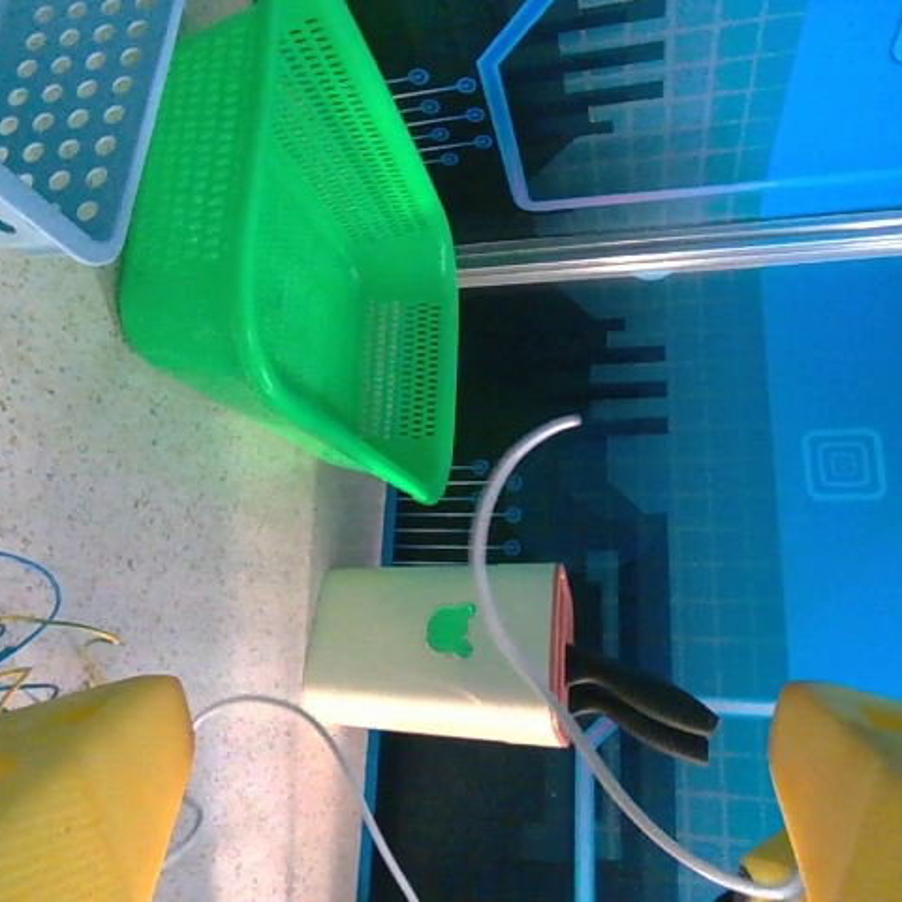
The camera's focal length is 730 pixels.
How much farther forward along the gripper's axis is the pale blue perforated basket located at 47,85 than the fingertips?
Roughly 10.0 inches.
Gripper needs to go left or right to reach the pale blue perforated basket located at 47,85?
Left.
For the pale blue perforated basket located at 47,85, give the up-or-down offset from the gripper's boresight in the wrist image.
Up: 2.8 inches.
